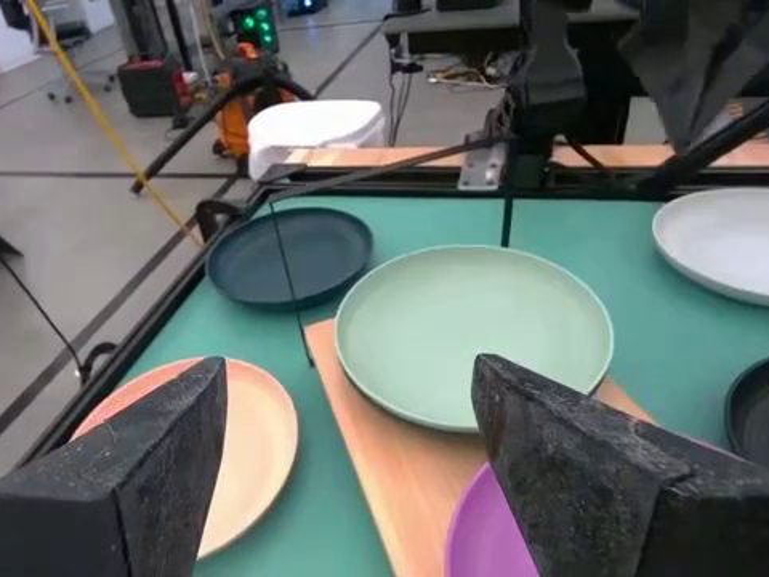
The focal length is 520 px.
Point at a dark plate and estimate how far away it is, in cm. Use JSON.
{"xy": [326, 238], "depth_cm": 64.1}
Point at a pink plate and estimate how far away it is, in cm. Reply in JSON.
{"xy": [489, 553], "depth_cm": 27.6}
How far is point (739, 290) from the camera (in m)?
0.450
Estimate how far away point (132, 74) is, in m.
3.825
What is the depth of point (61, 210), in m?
2.910
